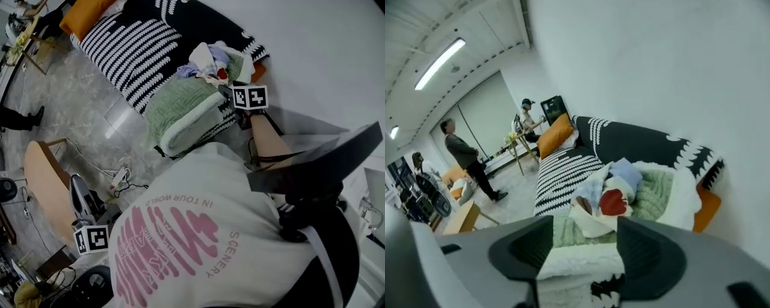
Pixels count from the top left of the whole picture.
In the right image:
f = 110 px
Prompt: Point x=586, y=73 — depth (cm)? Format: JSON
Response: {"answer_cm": 62}

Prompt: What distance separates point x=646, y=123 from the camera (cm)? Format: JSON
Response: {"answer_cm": 35}

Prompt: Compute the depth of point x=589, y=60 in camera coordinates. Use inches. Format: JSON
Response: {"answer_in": 20}

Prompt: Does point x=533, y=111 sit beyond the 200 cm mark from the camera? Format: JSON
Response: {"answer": true}

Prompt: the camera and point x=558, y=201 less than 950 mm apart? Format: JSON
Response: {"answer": true}

